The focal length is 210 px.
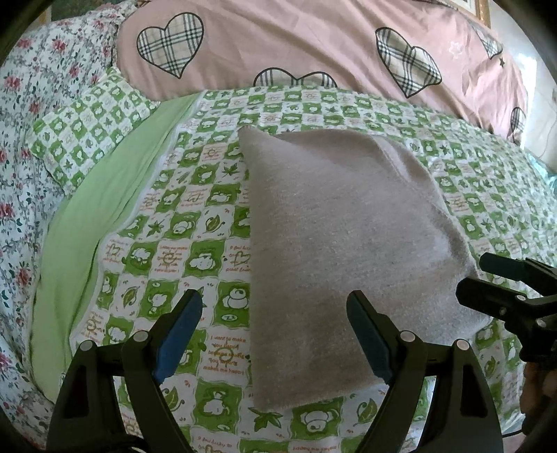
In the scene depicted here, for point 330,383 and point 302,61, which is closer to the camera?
point 330,383

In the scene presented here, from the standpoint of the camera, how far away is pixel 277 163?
0.651 feet

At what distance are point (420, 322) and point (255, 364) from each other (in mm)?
127

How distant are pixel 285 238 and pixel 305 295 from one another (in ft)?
0.14

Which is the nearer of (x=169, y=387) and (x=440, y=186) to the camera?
(x=169, y=387)

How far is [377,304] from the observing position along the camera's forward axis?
5.21 inches

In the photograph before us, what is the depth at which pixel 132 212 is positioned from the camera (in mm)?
266

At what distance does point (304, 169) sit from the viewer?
0.644 feet

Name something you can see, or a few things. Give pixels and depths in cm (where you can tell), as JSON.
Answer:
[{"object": "floral quilt", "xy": [24, 146]}, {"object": "plain green strip", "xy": [91, 223], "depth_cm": 24.9}, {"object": "green-and-white checked sheet", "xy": [167, 244], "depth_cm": 22.7}, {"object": "beige fleece garment", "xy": [341, 251], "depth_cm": 14.7}, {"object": "checked pillow", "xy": [87, 129]}]

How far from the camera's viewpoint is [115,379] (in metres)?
0.13

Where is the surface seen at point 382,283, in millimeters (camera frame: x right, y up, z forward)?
(78, -35, 138)

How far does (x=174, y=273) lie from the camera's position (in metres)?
0.21

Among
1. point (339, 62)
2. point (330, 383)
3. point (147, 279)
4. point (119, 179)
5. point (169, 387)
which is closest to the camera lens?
point (330, 383)

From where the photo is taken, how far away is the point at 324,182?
18.6 cm

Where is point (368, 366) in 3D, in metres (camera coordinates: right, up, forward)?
(0.064, -0.089, 0.115)

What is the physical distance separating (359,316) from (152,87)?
2.273ft

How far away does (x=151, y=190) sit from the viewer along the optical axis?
0.949 ft

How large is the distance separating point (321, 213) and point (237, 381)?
0.15 metres
